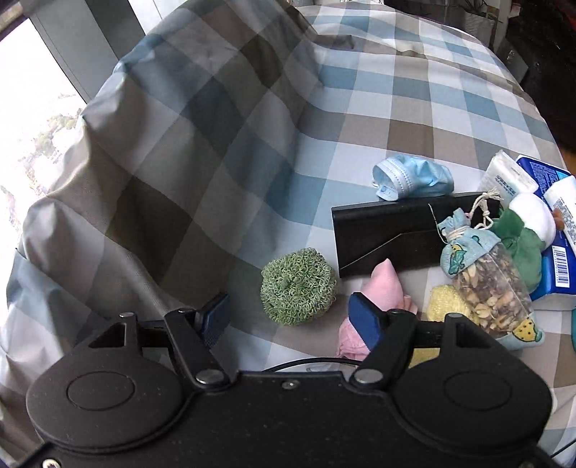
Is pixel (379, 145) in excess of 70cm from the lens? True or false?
false
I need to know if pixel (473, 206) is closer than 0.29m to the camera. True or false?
true
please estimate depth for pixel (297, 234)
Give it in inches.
approx. 10.6in
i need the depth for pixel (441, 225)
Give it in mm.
approx. 199mm
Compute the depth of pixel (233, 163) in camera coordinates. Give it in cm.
approx. 23.4cm
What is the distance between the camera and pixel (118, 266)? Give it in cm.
approx. 14.4cm
